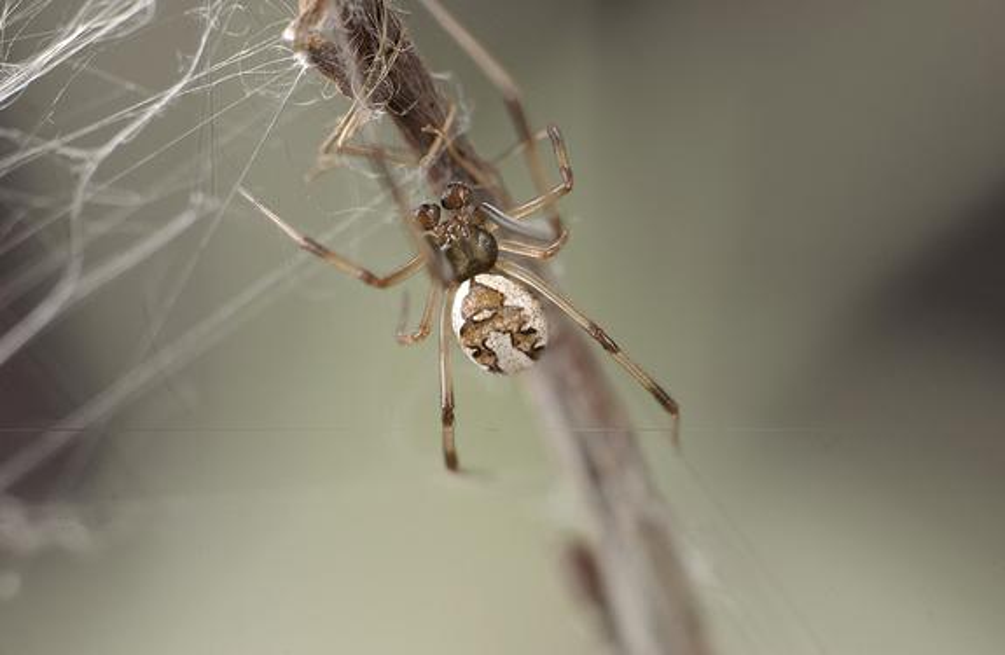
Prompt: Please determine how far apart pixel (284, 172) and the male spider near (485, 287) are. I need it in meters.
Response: 0.005 m

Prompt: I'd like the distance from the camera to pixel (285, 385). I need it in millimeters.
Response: 35 mm

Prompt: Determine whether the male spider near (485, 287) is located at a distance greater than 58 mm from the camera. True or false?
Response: false

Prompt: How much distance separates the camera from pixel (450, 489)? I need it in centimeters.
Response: 3.4 cm

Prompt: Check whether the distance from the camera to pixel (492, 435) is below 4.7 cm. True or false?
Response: true

